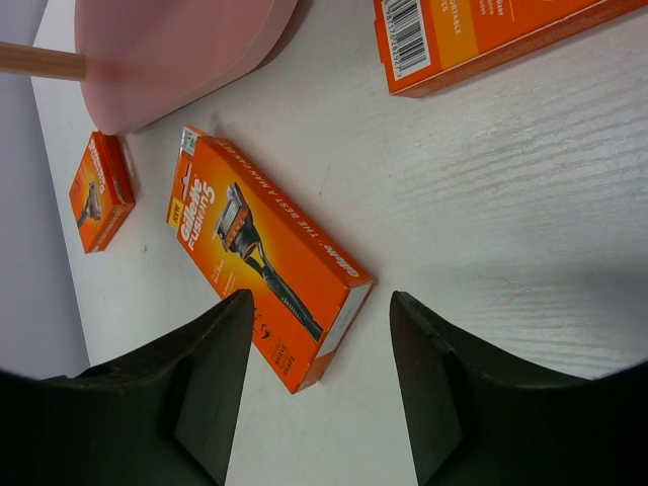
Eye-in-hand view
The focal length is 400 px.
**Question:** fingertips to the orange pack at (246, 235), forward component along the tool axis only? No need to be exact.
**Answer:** 4 inches

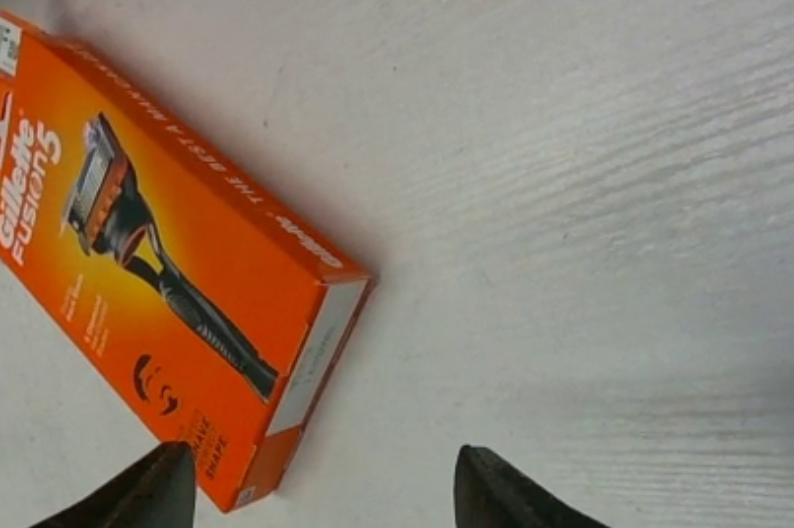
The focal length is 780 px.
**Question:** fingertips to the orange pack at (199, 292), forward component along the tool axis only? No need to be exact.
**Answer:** 4 inches

